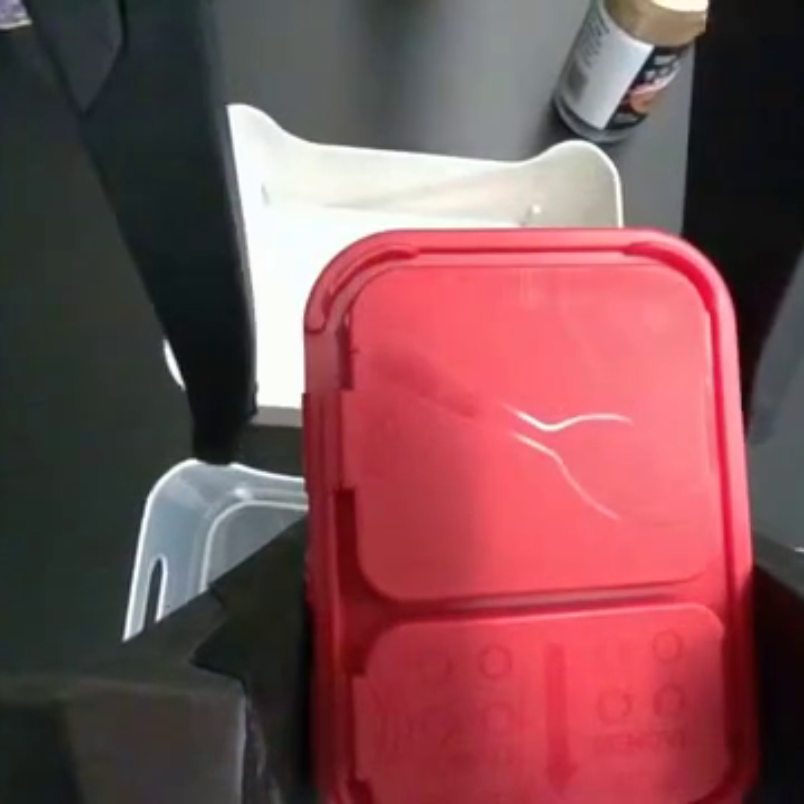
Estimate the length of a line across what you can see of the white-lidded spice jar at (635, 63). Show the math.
Real size ≈ 5.4 cm
Edges: (577, 36), (670, 80)
Size in the image = sqrt((670 - 577)^2 + (80 - 36)^2) = 103 px
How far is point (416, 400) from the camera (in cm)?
7.7
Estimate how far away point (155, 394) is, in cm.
37.1
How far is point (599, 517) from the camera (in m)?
0.077
